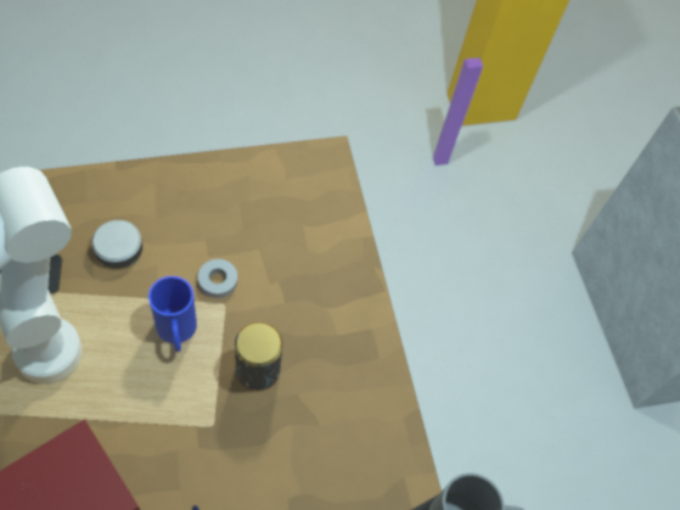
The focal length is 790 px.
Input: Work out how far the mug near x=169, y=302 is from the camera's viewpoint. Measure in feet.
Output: around 4.3 feet
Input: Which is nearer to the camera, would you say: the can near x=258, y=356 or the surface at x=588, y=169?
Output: the can near x=258, y=356
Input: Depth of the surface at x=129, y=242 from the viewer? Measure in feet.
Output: around 4.4 feet
